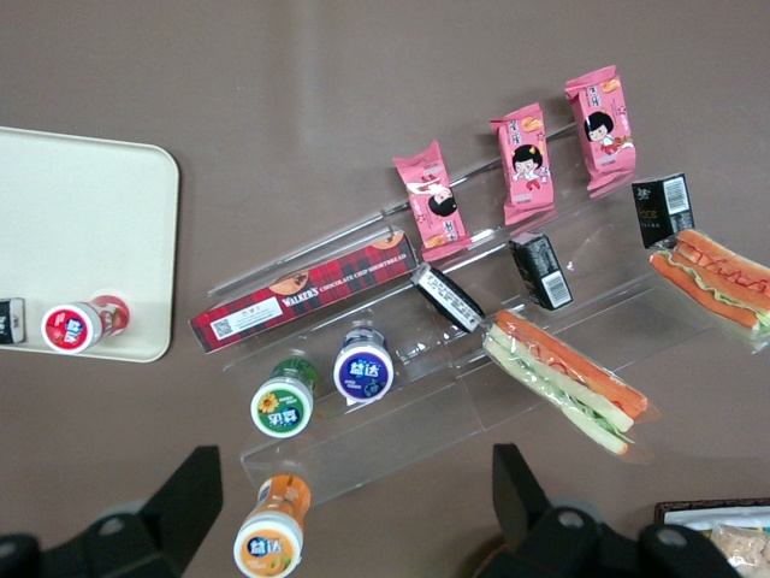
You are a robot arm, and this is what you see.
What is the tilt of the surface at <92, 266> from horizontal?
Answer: About 1 deg.
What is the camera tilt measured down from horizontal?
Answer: About 82 deg.
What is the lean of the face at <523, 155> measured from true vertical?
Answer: About 89 deg.
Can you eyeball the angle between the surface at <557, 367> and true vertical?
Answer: About 49 deg.
